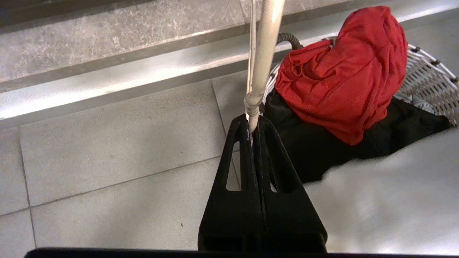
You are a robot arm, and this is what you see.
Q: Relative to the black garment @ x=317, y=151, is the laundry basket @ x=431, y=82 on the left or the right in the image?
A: Right
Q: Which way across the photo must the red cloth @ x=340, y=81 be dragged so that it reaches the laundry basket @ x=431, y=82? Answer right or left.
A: Right
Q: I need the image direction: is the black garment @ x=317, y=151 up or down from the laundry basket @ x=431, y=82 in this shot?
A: Down
